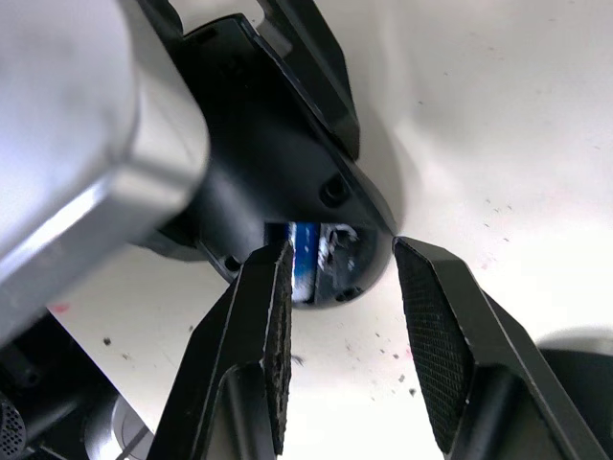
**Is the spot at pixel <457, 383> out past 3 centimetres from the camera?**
Yes

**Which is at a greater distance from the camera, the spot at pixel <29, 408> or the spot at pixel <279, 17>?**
spot at pixel <29, 408>

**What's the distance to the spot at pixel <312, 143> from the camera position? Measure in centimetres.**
11.5

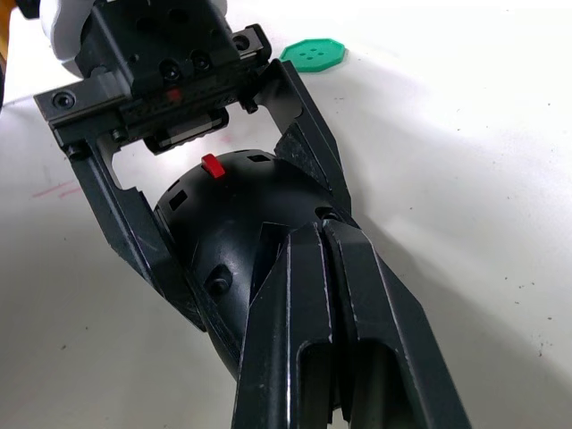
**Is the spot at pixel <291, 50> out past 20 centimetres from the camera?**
Yes

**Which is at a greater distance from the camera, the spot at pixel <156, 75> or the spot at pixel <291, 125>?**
spot at pixel <291, 125>

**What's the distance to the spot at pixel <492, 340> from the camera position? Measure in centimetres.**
10.6

